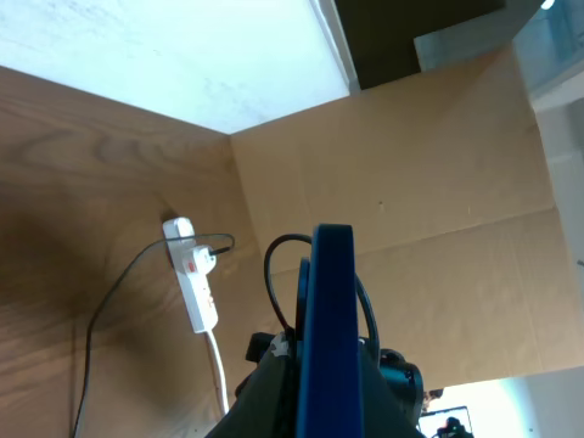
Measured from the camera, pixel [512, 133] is 0.898m away.
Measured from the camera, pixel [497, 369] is 0.963m away.
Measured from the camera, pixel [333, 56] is 0.700m away.
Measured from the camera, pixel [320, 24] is 0.559m away.
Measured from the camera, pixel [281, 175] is 1.076m away.
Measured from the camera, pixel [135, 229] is 0.635m away.
